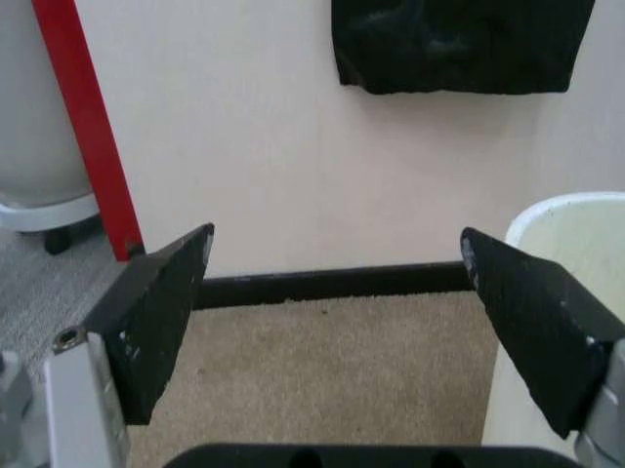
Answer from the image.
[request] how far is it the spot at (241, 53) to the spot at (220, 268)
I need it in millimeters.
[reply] ~303 millimeters.
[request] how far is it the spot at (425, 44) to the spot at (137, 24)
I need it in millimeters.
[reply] ~412 millimeters.
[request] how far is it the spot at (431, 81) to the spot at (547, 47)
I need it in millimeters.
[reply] ~145 millimeters.
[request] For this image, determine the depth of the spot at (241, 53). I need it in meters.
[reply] ~0.474 meters.
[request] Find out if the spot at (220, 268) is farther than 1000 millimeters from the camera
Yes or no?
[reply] No.
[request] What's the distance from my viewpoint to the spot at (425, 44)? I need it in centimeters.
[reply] ~41.8 centimeters.
